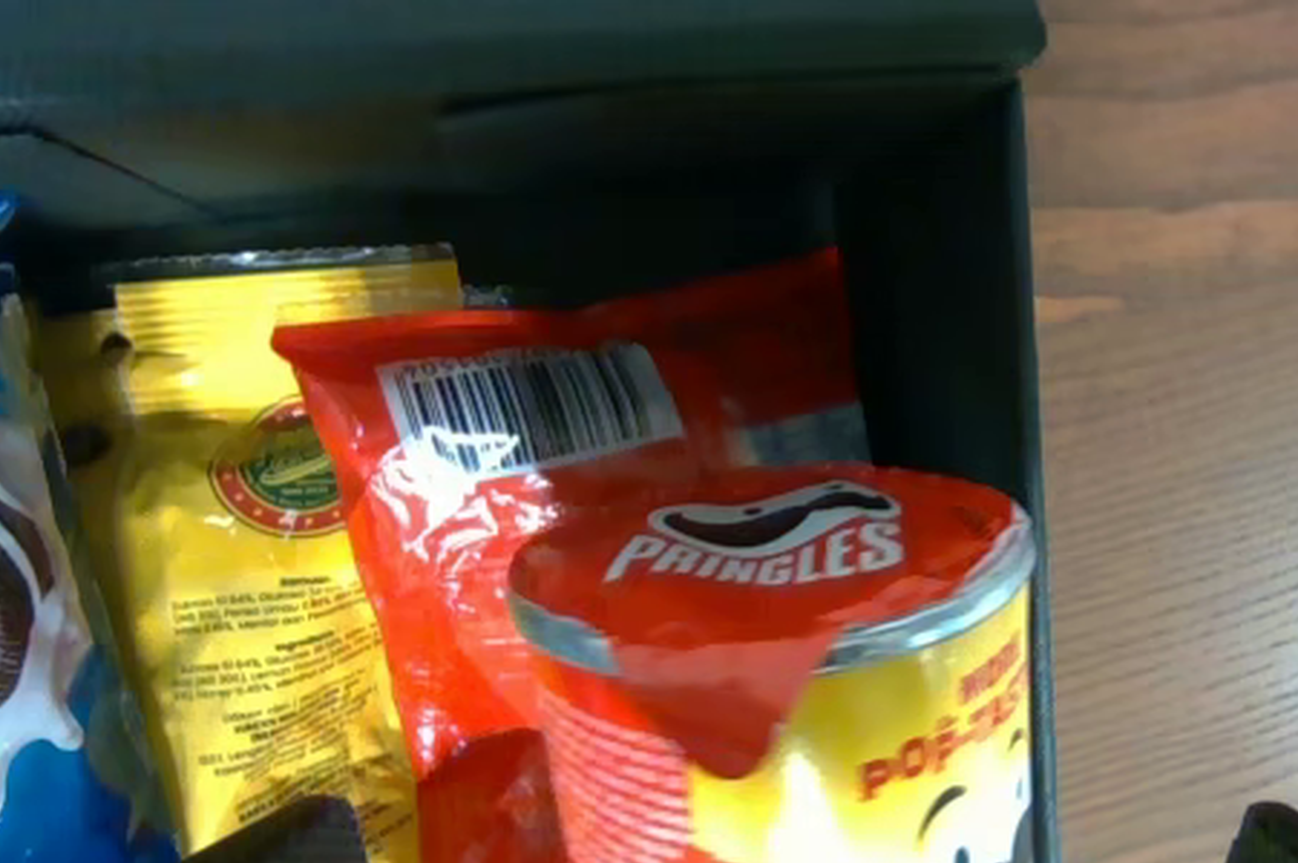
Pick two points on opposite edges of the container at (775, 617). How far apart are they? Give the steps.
Actual span ≈ 6.0 cm
Opposite edges: (551, 750), (1028, 750)
Apparent span = 1028 - 551 = 477 px
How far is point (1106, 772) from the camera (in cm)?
25.5
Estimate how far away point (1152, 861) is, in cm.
26.7
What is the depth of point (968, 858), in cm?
11.5
